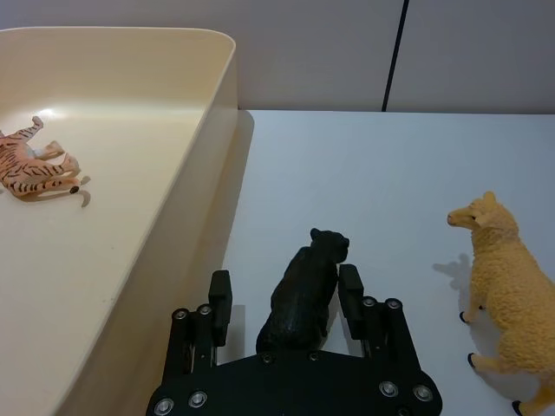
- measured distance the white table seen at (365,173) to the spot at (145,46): 9.4 inches
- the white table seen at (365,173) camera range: 11.7 inches
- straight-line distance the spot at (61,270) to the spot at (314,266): 6.9 inches
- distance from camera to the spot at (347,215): 10.3 inches
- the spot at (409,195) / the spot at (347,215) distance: 2.3 inches
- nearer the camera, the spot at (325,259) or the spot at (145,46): The spot at (325,259)
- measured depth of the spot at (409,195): 11.0 inches
